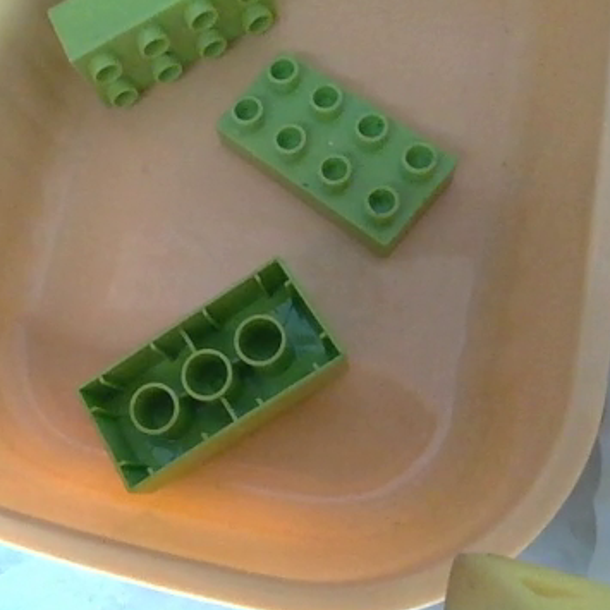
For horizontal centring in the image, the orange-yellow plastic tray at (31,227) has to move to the right.
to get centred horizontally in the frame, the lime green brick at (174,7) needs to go right.
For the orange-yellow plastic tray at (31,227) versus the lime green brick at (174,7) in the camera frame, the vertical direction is down.
